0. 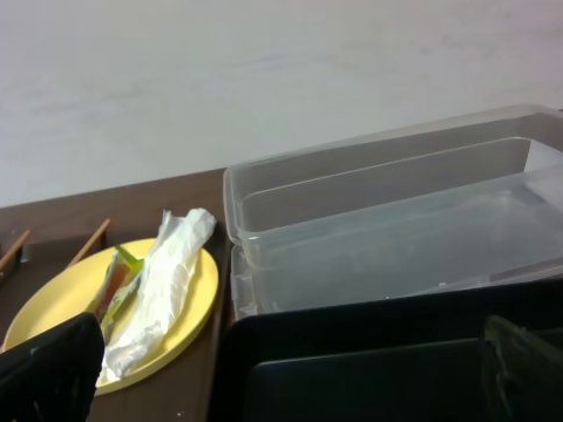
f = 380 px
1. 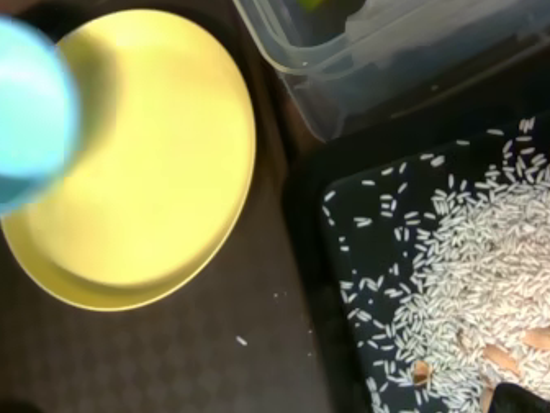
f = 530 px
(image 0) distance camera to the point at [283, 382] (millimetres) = 265
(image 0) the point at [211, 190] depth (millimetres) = 546
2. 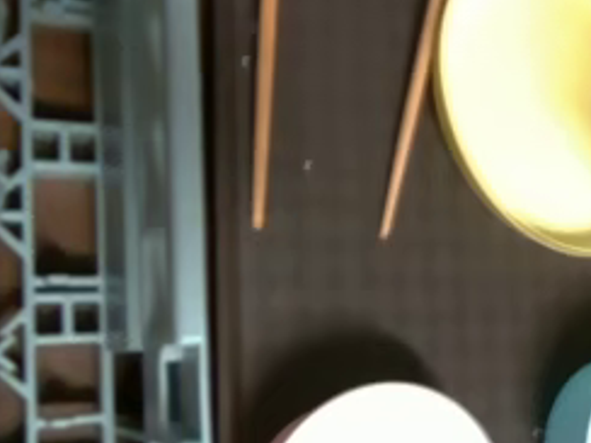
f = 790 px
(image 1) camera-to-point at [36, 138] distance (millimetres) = 333
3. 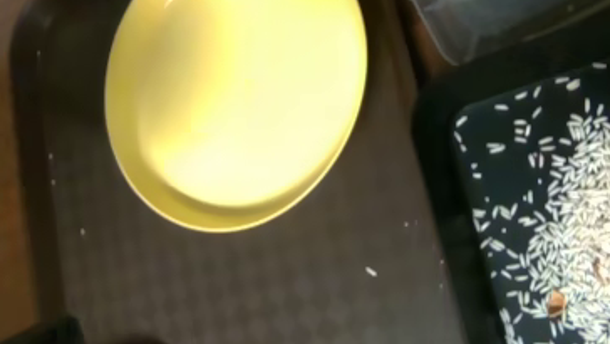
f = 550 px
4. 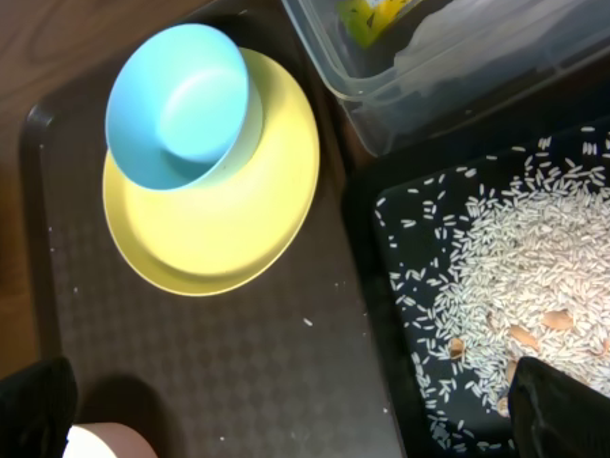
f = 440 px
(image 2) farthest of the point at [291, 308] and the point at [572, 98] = point at [572, 98]
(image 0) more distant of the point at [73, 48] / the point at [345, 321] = point at [73, 48]
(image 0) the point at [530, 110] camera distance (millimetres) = 381
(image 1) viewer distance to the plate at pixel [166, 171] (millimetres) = 318
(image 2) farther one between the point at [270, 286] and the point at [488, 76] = point at [488, 76]
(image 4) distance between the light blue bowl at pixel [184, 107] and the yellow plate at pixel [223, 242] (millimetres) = 116
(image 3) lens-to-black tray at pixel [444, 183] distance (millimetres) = 276
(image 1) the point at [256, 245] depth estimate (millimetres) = 298
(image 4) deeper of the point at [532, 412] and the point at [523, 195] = point at [523, 195]
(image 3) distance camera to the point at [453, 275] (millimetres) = 264
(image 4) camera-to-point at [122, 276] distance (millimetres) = 357
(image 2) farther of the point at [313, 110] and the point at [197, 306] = point at [313, 110]
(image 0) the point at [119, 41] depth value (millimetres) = 510
